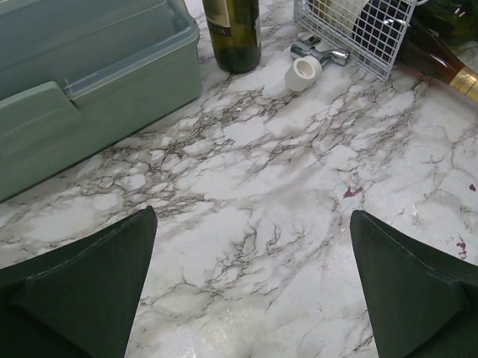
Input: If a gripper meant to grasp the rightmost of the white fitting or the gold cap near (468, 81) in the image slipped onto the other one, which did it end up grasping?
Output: the white fitting
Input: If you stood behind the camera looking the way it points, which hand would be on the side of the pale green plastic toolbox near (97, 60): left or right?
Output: left
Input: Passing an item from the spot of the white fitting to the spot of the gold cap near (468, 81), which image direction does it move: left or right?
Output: right
